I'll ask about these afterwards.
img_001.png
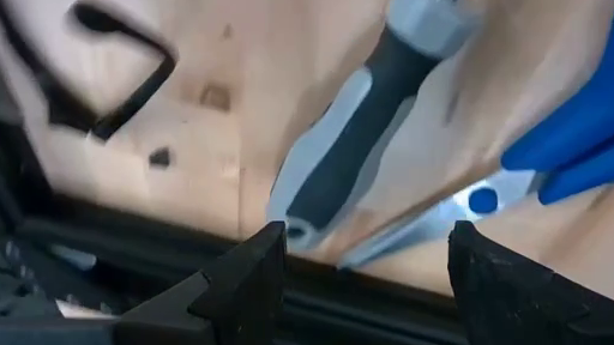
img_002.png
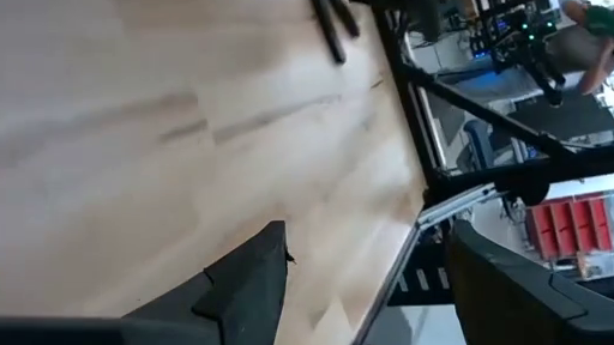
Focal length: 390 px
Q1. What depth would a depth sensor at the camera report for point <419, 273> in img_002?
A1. 75.5 cm

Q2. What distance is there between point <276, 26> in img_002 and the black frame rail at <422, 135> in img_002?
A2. 38.1 cm

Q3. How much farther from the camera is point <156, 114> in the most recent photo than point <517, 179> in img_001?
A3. 12.9 cm

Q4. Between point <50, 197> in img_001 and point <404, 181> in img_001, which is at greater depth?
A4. point <50, 197> in img_001

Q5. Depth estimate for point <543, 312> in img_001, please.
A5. 6.1 cm

